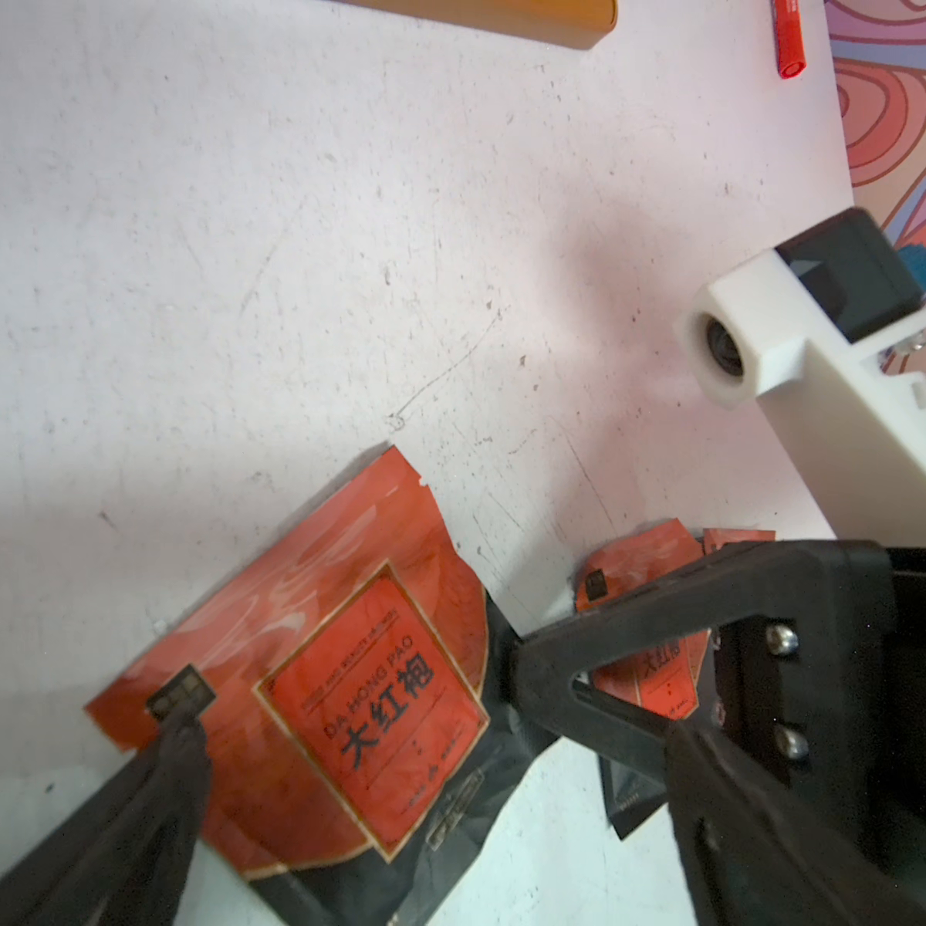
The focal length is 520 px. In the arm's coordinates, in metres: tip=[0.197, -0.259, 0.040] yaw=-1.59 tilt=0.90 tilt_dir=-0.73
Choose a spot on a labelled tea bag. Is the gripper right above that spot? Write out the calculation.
Labelled tea bag: at (374, 723)
Going straight down, the gripper lands at: (363, 715)
Error right in the image: about 0.003 m
Error up in the image: about -0.002 m
Image right, in the arm's axes = (cos(yaw), sin(yaw)) = (cos(-1.59), sin(-1.59)) = (-0.019, -1.000)
Image up, in the arm's axes = (-sin(yaw), cos(yaw)) = (1.000, -0.019)
Move = error right * image right + error up * image up = 0.003 * (-0.019, -1.000) + (-0.002) * (1.000, -0.019) = (-0.002, -0.003) m
Target = tip + move = (0.197, -0.259) + (-0.002, -0.003) = (0.195, -0.262) m
Length of the move = sqrt((-0.002)^2 + (-0.003)^2) = 0.004 m
Lined up (within 0.02 m)? 0.004 < 0.02, so yes
